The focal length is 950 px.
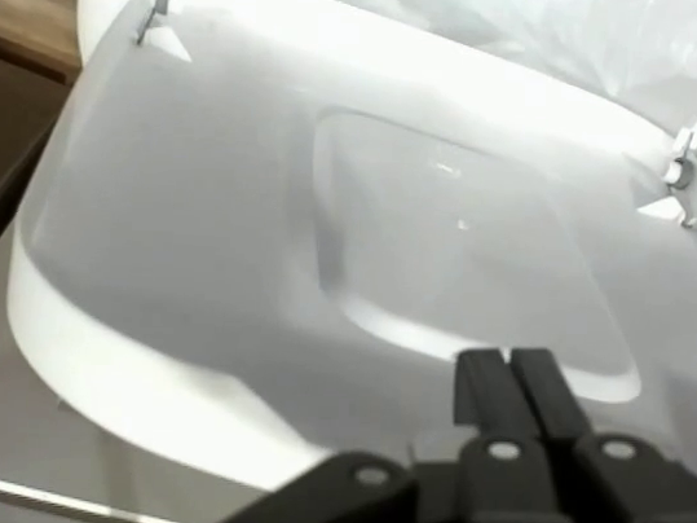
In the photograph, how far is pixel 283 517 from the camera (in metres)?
0.110

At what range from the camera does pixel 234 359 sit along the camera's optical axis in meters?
0.216

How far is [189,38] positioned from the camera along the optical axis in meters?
0.398

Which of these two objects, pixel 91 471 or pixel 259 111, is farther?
pixel 259 111

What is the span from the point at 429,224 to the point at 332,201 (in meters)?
0.035

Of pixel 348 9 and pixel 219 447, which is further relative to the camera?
pixel 348 9

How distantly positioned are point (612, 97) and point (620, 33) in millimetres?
32

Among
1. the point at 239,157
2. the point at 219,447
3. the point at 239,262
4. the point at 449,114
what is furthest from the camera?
the point at 449,114

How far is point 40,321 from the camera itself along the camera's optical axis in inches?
7.40

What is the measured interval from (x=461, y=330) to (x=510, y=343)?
16mm

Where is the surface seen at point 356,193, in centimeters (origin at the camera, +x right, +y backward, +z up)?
(0.3, -32.9, 2.3)

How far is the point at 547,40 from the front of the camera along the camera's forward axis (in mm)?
521

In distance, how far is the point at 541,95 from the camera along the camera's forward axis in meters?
0.473

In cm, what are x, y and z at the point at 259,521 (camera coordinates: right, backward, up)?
(-1.0, -11.0, -3.1)

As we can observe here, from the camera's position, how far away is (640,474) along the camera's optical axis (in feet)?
0.398

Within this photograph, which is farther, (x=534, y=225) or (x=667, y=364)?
(x=534, y=225)

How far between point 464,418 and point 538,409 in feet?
0.054

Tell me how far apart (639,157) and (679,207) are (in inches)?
1.95

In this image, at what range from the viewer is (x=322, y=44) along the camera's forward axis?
447 millimetres

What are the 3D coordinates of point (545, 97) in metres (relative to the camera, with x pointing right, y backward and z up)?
(0.096, -0.473, 0.080)

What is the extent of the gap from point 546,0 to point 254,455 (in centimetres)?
40.1

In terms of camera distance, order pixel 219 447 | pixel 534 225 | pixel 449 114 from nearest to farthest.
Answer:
1. pixel 219 447
2. pixel 534 225
3. pixel 449 114

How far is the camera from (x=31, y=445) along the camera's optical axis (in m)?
0.330
